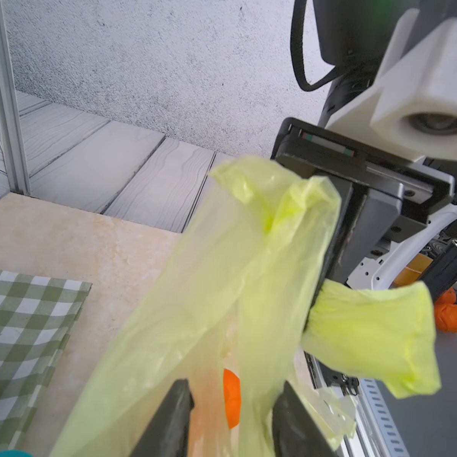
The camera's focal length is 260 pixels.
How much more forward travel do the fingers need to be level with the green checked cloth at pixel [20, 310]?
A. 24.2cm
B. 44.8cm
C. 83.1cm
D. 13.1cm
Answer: A. 24.2cm
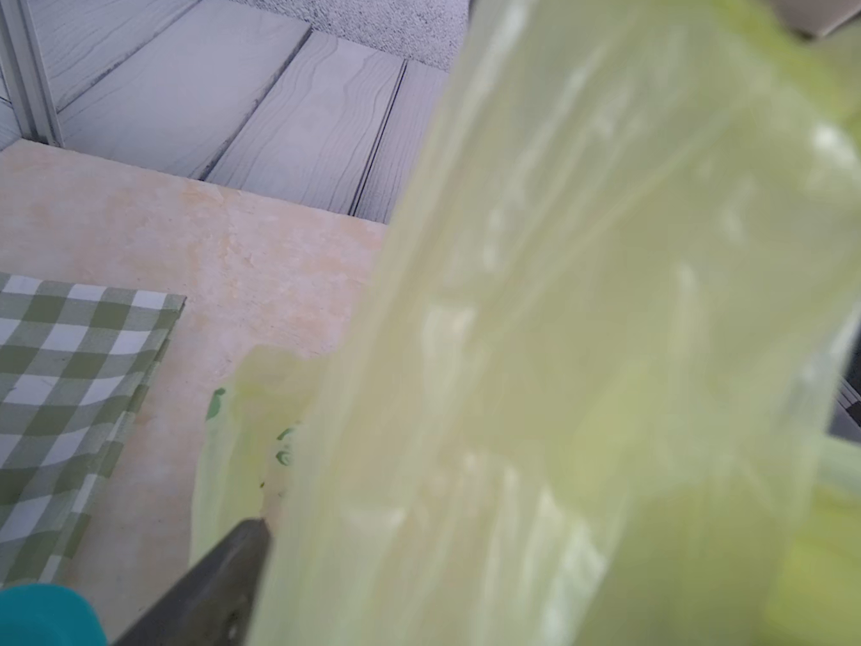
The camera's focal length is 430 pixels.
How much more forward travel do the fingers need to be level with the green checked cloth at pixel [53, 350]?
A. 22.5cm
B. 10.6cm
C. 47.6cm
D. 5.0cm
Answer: A. 22.5cm
